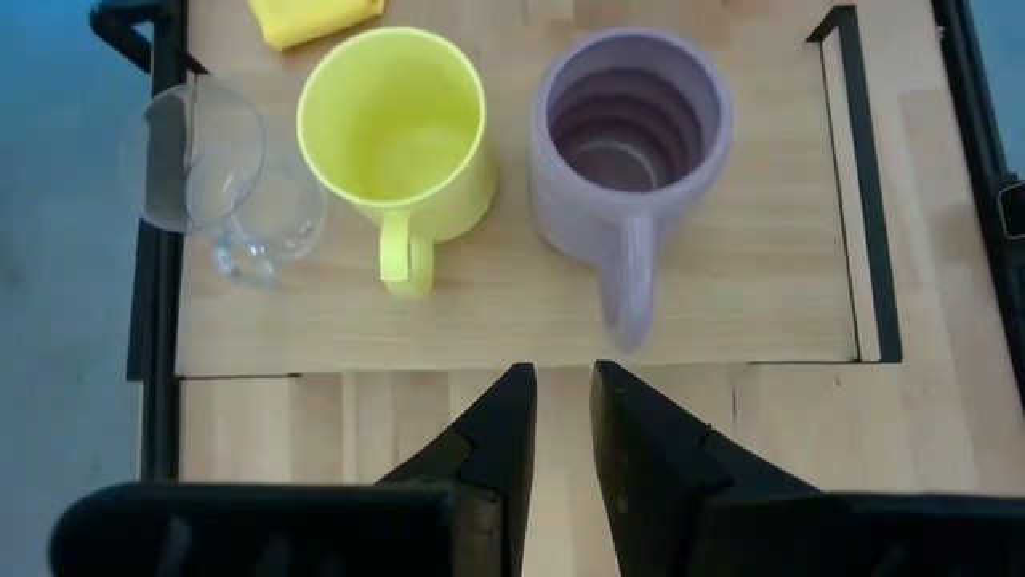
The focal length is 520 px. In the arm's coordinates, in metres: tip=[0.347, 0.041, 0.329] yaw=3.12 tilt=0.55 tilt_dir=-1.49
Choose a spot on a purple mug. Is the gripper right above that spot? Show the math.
Purple mug: pixel (631, 119)
Where the gripper would land: (558, 394)
Gap right in the image ~ 0.041 m
Gap up in the image ~ 0.141 m
Image right, in the arm's axes = (cos(yaw), sin(yaw)) = (cos(3.12), sin(3.12)) = (-1.000, 0.022)
Image up, in the arm's axes = (-sin(yaw), cos(yaw)) = (-0.022, -1.000)
Move = gap right * image right + gap up * image up = 0.041 * (-1.000, 0.022) + 0.141 * (-0.022, -1.000) = (-0.044, -0.140) m
Target = tip + move = (0.347, 0.041) + (-0.044, -0.140) = (0.303, -0.099) m
Length of the move = sqrt((-0.044)**2 + (-0.140)**2) = 0.147 m
Lined up (within 0.02 m)? 0.147 >= 0.02, so no
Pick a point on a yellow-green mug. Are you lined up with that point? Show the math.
Yellow-green mug: pixel (393, 112)
Where the gripper would land: (558, 394)
Gap right in the image ~ -0.088 m
Gap up in the image ~ 0.152 m
Image right, in the arm's axes = (cos(yaw), sin(yaw)) = (cos(3.12), sin(3.12)) = (-1.000, 0.022)
Image up, in the arm's axes = (-sin(yaw), cos(yaw)) = (-0.022, -1.000)
Move = gap right * image right + gap up * image up = -0.088 * (-1.000, 0.022) + 0.152 * (-0.022, -1.000) = (0.085, -0.154) m
Target = tip + move = (0.347, 0.041) + (0.085, -0.154) = (0.432, -0.113) m
Length of the move = sqrt(0.085**2 + (-0.154)**2) = 0.176 m
Lined up (within 0.02 m)? 0.176 >= 0.02, so no
